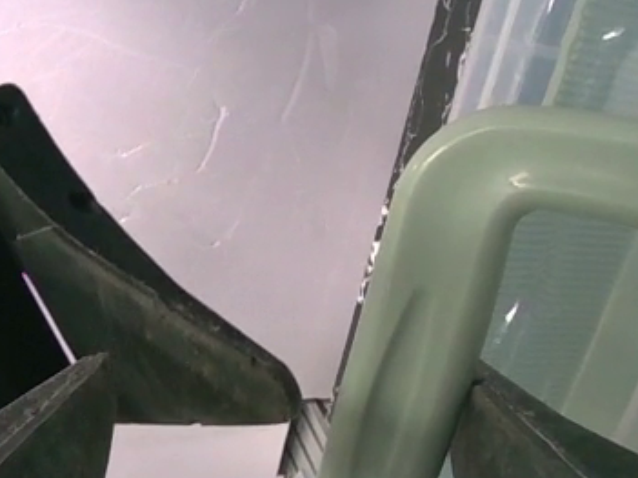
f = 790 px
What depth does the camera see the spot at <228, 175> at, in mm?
640 mm or so.

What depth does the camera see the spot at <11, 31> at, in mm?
The depth is 542 mm.

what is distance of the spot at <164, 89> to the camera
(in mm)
Depth: 594 mm.

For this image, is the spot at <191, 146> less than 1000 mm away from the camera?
Yes

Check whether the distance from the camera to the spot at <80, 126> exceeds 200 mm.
Yes

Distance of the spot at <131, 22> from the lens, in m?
Depth: 0.565 m.

